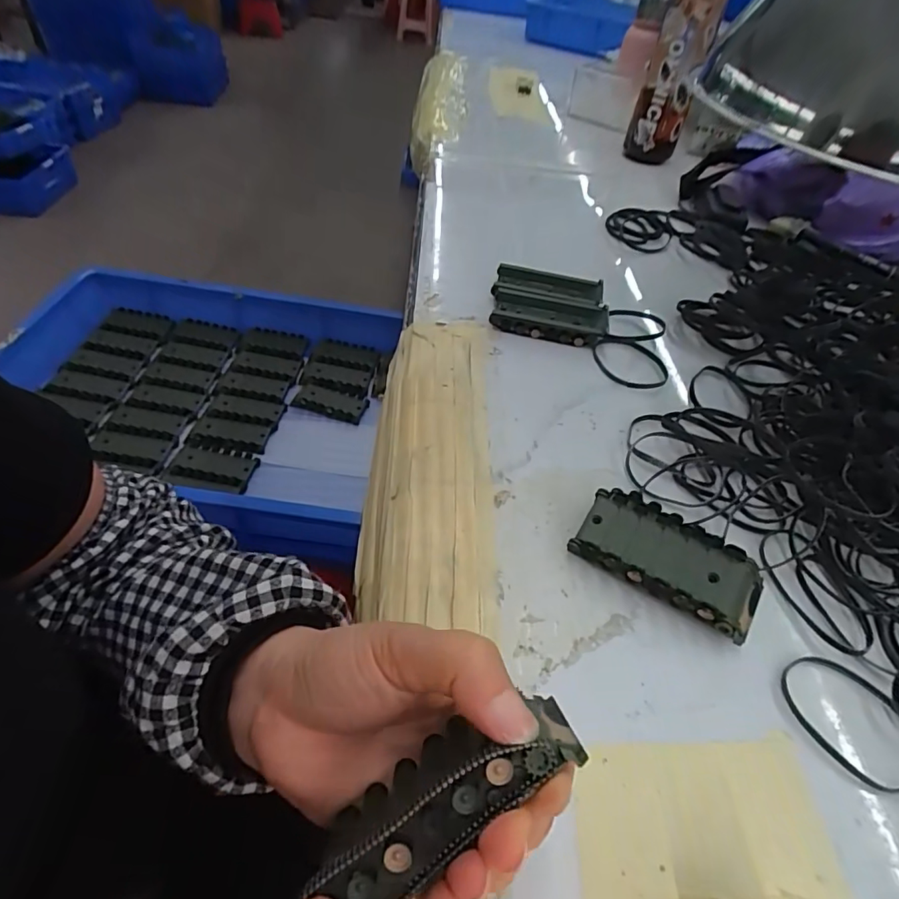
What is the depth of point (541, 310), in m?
0.45
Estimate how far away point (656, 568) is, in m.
0.27
